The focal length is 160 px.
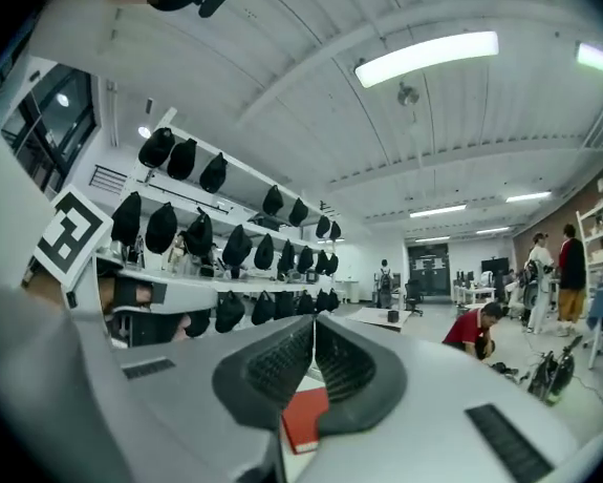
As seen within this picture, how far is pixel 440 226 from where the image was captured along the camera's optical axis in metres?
3.833

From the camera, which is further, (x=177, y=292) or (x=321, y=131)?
(x=321, y=131)

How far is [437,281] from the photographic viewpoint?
385.3 centimetres

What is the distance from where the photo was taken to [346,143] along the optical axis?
193.7 centimetres

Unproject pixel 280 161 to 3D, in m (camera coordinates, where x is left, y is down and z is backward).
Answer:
(0.361, -1.320, -2.440)

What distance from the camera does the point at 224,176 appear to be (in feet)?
3.123

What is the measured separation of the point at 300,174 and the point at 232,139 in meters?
1.304

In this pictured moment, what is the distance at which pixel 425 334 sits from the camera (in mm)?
2295

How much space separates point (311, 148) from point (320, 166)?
0.430m

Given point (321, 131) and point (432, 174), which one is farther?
point (432, 174)

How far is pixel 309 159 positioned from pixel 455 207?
9.857 feet

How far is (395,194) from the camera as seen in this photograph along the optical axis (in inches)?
119.07

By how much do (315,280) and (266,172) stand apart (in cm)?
210.9

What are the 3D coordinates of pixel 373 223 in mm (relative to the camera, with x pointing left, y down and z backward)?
(-2015, -510, -4125)

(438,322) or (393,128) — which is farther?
(438,322)

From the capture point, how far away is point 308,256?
57.29 inches

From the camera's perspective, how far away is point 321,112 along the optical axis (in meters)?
1.523

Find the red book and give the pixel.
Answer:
(302, 418)
